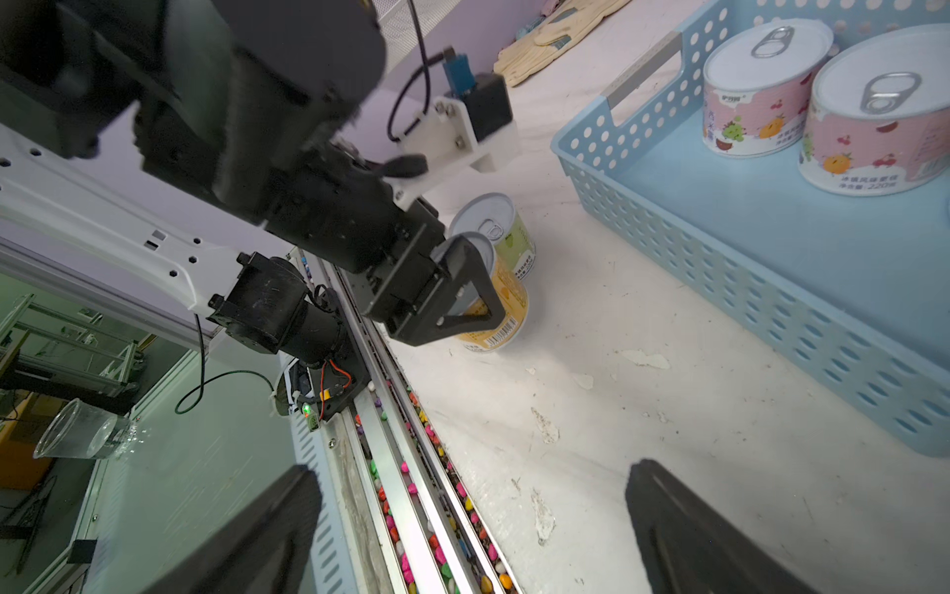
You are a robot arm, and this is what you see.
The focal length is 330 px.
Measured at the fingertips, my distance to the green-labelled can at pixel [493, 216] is 26.2 cm.
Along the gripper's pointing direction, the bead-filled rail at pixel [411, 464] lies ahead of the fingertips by 14.5 cm.
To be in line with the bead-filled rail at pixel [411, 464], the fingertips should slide 5.5 cm left.
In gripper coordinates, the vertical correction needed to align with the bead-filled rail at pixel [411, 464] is 18.4 cm down.
